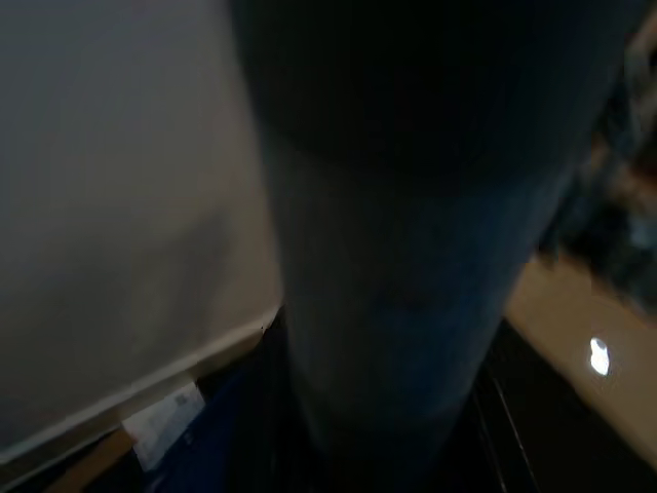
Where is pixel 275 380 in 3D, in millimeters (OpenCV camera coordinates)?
(-9, 21, 66)

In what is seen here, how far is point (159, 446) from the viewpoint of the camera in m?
0.713

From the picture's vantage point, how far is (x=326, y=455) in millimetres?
67

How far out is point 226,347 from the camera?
2.701ft

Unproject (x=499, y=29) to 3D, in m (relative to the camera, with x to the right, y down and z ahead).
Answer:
(0.015, -0.019, 0.037)

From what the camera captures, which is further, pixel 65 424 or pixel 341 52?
pixel 65 424

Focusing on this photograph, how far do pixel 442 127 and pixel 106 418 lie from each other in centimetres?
80.3

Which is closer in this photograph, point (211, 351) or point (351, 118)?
point (351, 118)

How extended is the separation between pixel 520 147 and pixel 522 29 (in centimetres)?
1.1

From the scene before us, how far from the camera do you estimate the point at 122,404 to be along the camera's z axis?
69.5 cm

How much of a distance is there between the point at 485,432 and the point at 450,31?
54mm

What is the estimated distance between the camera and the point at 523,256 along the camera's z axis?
0.173 ft

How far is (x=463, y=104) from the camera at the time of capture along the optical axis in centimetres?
4.0

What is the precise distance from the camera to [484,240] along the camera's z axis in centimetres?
4.7

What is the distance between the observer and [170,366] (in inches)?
28.74

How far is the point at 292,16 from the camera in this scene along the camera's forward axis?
0.041 meters

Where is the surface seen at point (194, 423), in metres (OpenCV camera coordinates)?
(-0.248, 0.322, 0.755)

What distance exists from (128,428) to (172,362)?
135 mm

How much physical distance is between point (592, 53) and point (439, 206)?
0.021m

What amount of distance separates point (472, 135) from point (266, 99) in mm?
22

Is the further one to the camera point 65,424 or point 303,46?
point 65,424
